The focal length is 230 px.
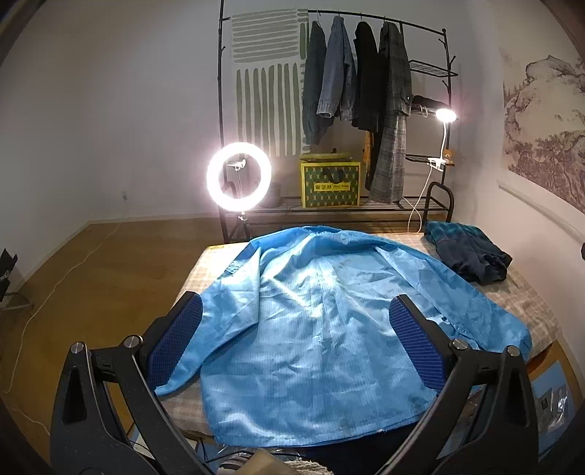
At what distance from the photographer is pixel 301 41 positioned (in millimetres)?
911

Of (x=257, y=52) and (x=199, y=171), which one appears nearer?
(x=257, y=52)

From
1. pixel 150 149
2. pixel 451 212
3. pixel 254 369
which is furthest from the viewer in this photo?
pixel 150 149

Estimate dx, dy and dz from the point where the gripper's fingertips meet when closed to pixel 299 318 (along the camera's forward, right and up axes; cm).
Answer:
(37.7, 1.7, -16.7)

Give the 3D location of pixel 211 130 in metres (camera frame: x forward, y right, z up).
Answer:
(1.492, -0.607, 0.768)

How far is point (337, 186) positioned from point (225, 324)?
3.222 feet

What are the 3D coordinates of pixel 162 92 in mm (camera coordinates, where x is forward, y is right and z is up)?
(1341, -1059, 1141)

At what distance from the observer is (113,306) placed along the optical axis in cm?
92.7

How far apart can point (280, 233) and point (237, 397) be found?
575mm

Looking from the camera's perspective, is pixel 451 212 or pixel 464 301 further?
pixel 451 212

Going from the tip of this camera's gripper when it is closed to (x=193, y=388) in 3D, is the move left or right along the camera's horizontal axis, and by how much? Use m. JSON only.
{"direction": "left", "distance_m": 0.200}

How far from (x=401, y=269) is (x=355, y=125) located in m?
0.765

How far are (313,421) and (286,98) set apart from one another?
134.0cm

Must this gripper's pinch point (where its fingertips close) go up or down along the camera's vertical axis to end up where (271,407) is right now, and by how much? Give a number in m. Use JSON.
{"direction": "down", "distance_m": 0.276}

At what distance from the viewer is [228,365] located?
1.294 ft

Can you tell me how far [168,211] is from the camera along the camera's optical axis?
184.1cm

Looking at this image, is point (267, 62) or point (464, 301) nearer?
point (464, 301)

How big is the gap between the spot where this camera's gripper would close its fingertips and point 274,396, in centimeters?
33.3

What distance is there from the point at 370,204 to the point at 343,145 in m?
0.415

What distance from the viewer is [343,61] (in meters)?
0.806

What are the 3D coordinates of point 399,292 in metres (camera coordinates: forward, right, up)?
(0.556, 0.294, -0.162)

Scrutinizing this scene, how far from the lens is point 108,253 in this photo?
55.05 inches

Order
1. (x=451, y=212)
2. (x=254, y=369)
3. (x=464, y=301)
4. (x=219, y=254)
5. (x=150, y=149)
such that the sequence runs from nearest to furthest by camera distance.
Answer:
(x=254, y=369) < (x=464, y=301) < (x=219, y=254) < (x=451, y=212) < (x=150, y=149)

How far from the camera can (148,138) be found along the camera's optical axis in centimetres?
152.9

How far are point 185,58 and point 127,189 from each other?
135.4cm

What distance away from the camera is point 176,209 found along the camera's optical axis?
1.825m

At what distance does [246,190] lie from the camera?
0.910m
